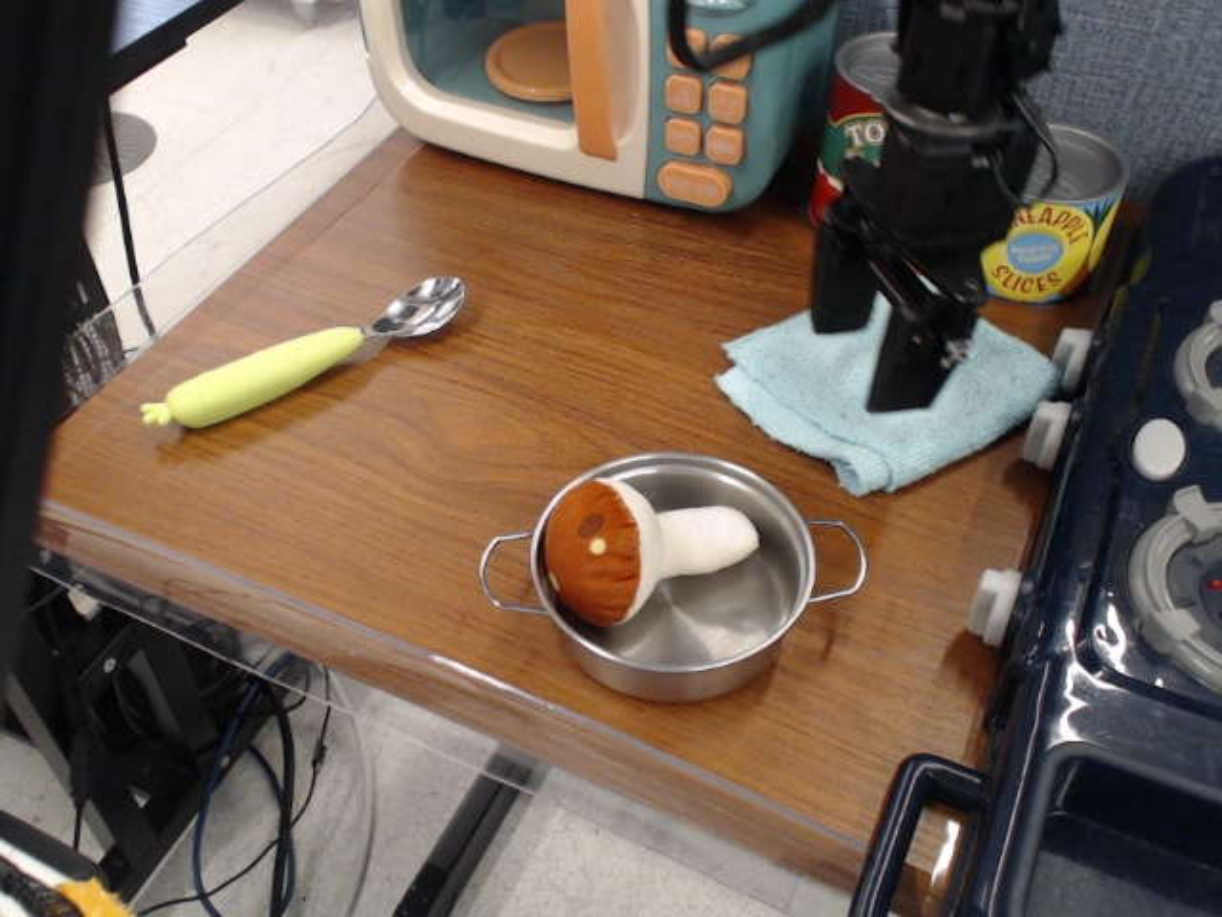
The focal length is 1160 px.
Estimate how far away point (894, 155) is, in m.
0.410
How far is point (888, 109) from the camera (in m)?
0.393
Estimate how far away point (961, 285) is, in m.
0.391
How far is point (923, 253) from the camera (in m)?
0.406
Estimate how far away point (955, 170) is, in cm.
40.0
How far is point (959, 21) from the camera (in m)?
0.369
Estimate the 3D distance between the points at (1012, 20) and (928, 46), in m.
0.027
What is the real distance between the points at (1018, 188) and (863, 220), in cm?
6.5
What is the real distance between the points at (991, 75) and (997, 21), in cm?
2.1
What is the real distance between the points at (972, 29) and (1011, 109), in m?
0.042
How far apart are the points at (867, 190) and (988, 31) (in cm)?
8.4
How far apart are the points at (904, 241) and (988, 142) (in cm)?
4.3
